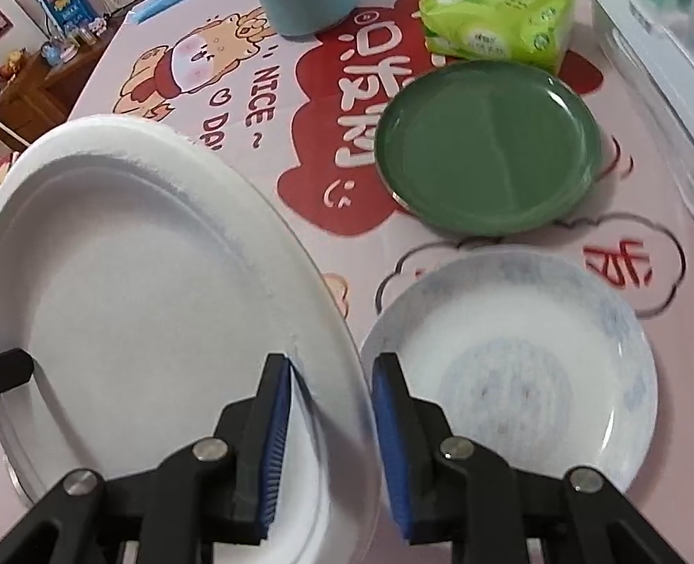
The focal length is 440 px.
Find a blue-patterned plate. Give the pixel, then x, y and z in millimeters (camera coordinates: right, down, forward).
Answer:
(512, 368), at (99, 53, 244)

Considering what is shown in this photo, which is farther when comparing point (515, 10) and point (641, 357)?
point (515, 10)

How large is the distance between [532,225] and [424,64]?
21.0cm

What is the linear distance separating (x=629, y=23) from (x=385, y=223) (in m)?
0.24

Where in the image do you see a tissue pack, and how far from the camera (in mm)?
[497, 13], 300 mm

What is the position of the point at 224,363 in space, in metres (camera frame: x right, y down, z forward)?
(-0.041, 0.028, 0.141)

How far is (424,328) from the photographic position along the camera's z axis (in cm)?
26.5

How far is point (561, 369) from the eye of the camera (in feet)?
0.77

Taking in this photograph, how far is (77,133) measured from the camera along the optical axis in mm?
125

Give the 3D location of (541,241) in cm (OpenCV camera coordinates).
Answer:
(13.4, -2.6, 27.6)

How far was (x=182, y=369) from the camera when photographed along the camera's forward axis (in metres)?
0.15

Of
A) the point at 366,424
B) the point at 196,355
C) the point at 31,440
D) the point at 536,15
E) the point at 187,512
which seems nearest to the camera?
the point at 187,512

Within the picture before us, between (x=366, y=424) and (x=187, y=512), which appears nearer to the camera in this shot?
(x=187, y=512)

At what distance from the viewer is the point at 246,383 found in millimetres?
139

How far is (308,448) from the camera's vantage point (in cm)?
12.8

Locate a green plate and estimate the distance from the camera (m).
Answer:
(490, 148), 0.310 m

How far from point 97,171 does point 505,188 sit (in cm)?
26.2

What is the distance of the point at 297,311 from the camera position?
0.378 feet

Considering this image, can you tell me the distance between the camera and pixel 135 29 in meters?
0.65

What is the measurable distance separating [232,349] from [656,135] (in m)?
0.34
